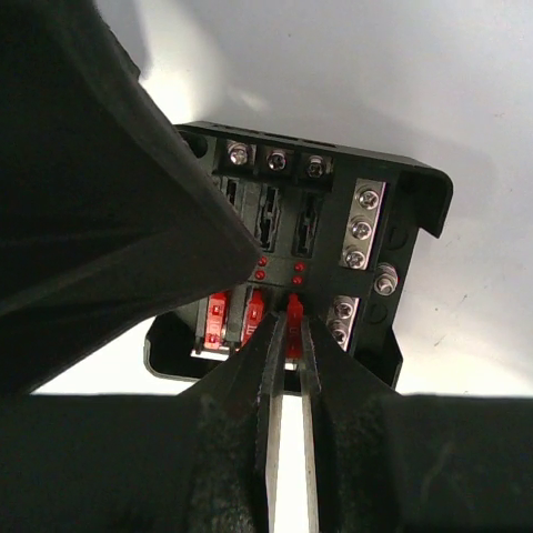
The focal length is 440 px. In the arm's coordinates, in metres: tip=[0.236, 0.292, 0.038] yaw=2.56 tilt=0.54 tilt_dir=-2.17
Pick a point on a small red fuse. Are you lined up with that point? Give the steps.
Small red fuse: pixel (293, 302)
Where the gripper would land: (286, 285)
Offset right in the picture ≈ 0.003 m
Offset up in the picture ≈ 0.007 m, after correcting for the viewing angle (in raw pixels, the point is below the landing spot)
Picture right, in the arm's axes = (cos(yaw), sin(yaw)) = (cos(2.56), sin(2.56)) = (-0.836, 0.549)
Picture up, in the arm's axes = (-sin(yaw), cos(yaw)) = (-0.549, -0.836)
Move = offset right × picture right + offset up × picture up = 0.003 × (-0.836, 0.549) + 0.007 × (-0.549, -0.836) = (-0.006, -0.004) m
Target = tip + move = (0.236, 0.292) + (-0.006, -0.004) = (0.230, 0.288) m
Length of the move = √((-0.006)² + (-0.004)²) = 0.007 m
Lined up (within 0.02 m)? 0.007 < 0.02, so yes
